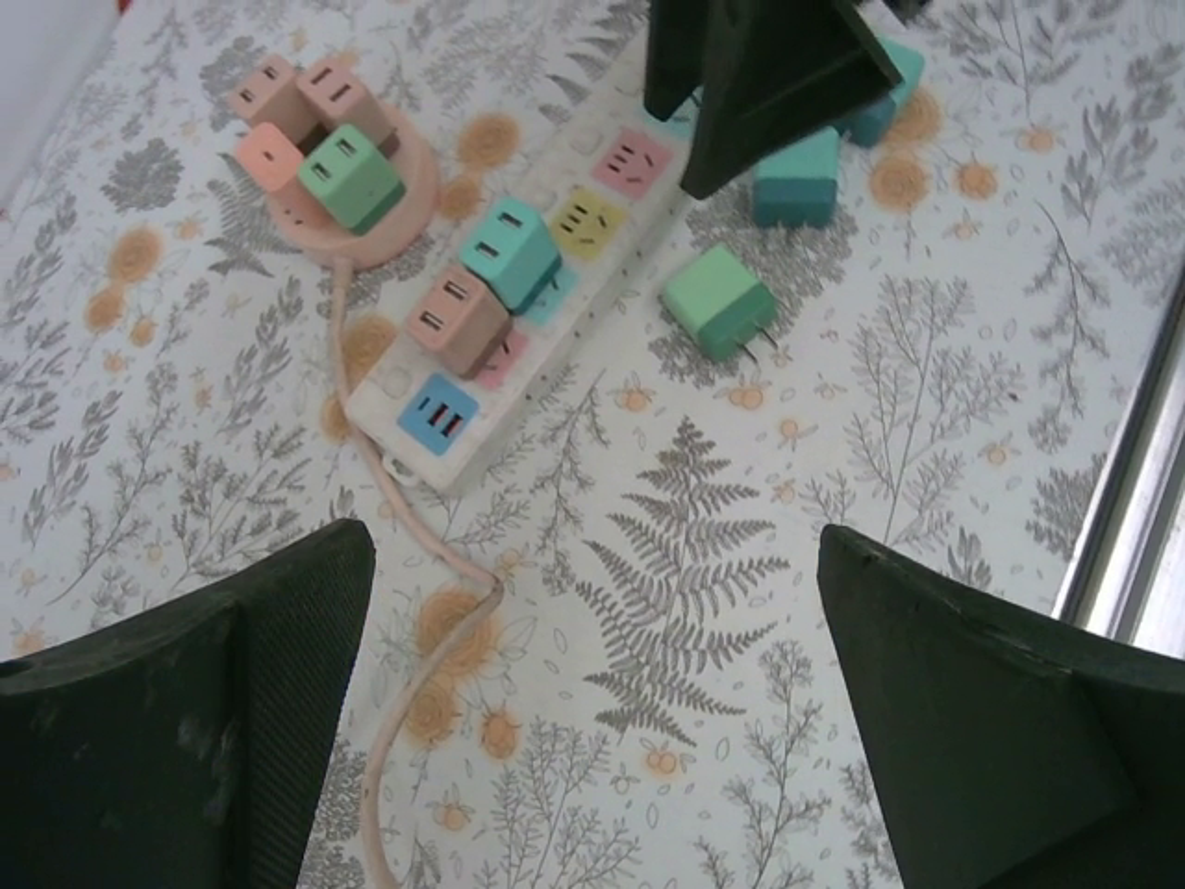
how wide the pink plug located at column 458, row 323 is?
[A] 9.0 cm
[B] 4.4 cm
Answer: [B]
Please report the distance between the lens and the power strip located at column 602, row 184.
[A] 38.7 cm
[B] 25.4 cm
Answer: [A]
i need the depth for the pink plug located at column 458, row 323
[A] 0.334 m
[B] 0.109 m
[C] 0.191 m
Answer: [A]
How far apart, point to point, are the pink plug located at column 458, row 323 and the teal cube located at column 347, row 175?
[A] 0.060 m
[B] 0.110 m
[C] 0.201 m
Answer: [B]
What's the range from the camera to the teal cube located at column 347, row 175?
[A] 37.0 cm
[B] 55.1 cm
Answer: [A]
